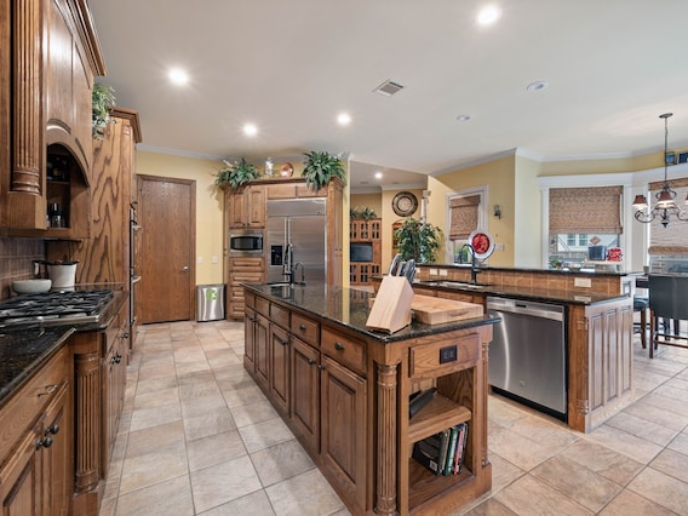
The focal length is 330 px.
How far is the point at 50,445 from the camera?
1.14 meters

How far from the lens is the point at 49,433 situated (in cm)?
115

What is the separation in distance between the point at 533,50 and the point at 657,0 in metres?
0.76

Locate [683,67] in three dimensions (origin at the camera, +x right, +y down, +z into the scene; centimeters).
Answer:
(313, -176, 300)

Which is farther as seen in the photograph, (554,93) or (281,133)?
(281,133)

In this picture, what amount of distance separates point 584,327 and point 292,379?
6.54ft

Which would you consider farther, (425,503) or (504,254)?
(504,254)

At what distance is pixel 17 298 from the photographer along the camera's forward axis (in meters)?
2.15

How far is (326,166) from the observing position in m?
5.18

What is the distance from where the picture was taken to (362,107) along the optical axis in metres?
3.86

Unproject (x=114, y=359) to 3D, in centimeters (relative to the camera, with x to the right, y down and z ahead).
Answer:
(-135, 60, 194)

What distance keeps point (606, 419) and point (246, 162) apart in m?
5.74

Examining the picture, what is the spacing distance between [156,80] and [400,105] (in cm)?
259

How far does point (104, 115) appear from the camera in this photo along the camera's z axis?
278cm

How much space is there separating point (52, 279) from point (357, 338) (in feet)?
8.72

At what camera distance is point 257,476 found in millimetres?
1796

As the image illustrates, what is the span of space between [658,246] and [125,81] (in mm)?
7629

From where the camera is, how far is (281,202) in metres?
5.36

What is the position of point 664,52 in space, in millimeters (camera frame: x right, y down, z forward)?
(2730, -1750, 2776)

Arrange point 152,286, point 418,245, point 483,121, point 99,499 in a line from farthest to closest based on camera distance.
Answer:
point 418,245
point 152,286
point 483,121
point 99,499

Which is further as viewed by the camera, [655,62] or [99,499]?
[655,62]

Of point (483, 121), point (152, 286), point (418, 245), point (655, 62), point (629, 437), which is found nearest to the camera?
point (629, 437)

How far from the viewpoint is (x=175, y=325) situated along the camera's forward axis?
17.4 feet
